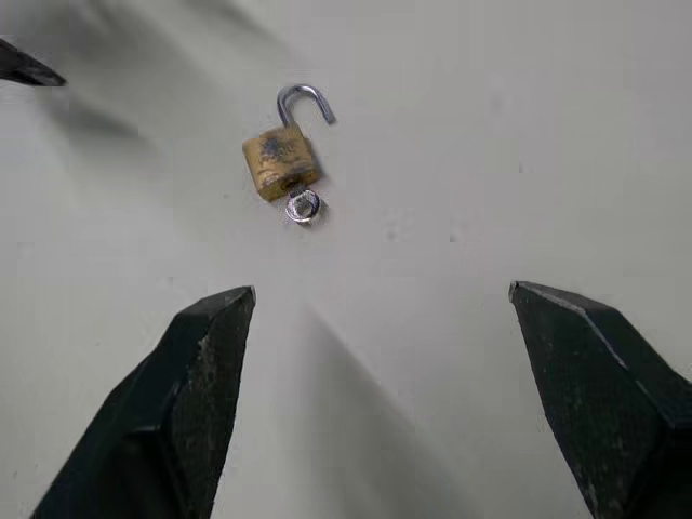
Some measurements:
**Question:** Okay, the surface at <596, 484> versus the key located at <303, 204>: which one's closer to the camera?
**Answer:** The surface at <596, 484>.

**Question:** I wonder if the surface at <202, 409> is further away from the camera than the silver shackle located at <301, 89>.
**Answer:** No.

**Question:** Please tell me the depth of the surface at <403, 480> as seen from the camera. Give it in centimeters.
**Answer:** Approximately 12.2 centimeters.

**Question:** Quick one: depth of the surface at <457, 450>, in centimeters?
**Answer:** Approximately 12.0 centimeters.

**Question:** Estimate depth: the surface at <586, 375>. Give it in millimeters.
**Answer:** Approximately 72 millimeters.

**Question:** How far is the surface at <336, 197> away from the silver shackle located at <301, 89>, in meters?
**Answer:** Approximately 0.055 meters.

